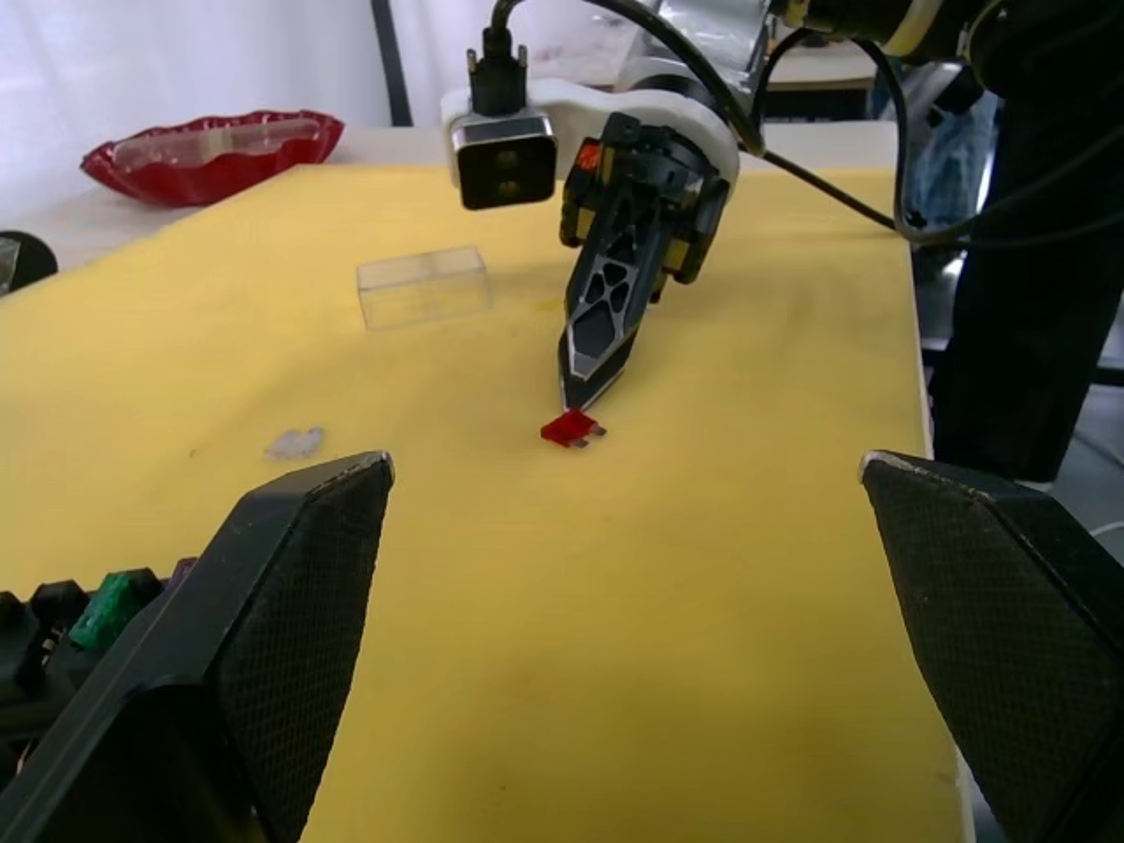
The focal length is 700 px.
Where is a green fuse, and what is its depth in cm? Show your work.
Pixel: (109, 606)
Endpoints: (82, 646), (130, 583)
Size in the image = sqrt((130 - 82)^2 + (646 - 583)^2) = 79 px
Real size: about 1.8 cm
Depth = focal length * real size / size in the image = 700 * 1.8 / 79 = 15.9 cm
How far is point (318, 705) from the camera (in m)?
0.073
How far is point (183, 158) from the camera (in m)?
0.672
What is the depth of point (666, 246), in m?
0.279
